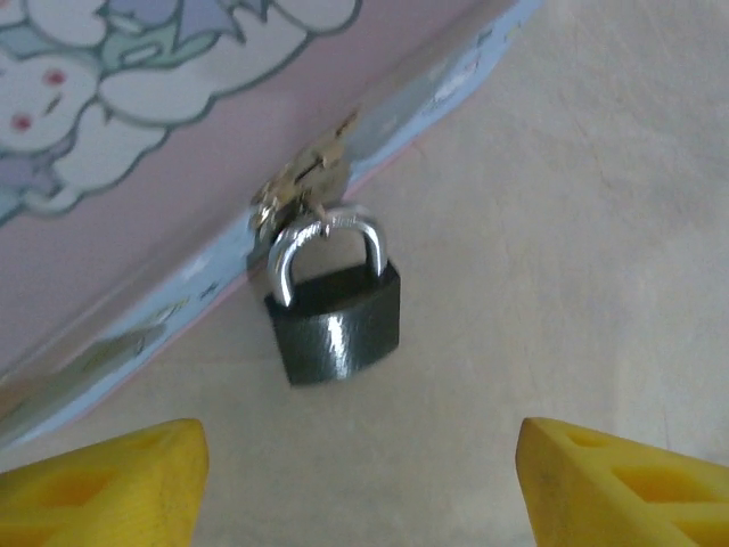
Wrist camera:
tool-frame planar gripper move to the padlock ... Left: 1 cm / up: 2 cm.
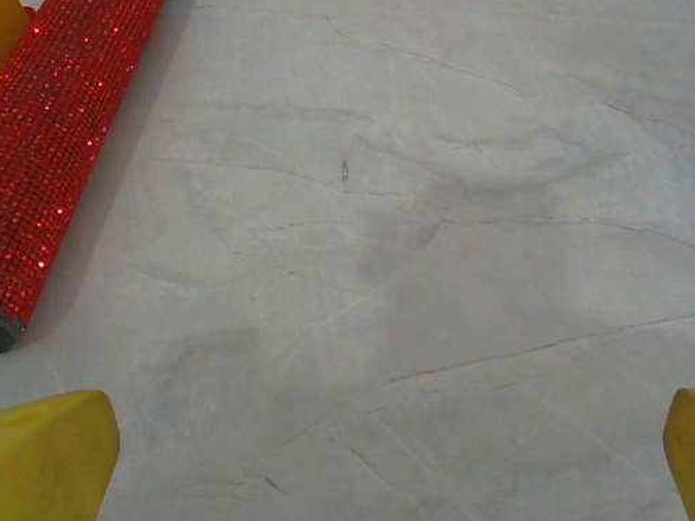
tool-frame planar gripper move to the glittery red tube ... Left: 11 cm / up: 2 cm.
